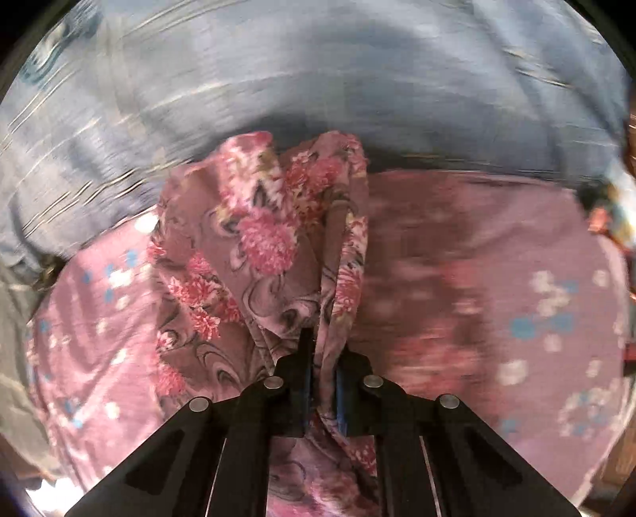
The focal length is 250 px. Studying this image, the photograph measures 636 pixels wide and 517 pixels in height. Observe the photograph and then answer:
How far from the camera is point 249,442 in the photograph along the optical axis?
0.163 feet

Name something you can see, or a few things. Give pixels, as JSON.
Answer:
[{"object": "light blue cloth", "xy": [318, 72]}]

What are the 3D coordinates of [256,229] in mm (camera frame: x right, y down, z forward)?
(-30, -19, 117)

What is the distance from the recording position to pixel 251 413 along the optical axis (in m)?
0.061

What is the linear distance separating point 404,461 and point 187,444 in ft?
0.187

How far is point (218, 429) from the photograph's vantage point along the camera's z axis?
2.33 inches

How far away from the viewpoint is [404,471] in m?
0.040

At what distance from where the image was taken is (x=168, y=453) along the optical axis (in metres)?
0.044

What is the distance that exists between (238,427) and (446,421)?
0.060 meters

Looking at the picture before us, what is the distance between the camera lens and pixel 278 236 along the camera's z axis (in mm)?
116

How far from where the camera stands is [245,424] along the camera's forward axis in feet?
0.183

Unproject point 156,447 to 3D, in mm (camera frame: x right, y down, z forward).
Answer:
(-46, 51, 44)

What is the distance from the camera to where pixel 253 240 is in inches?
4.58
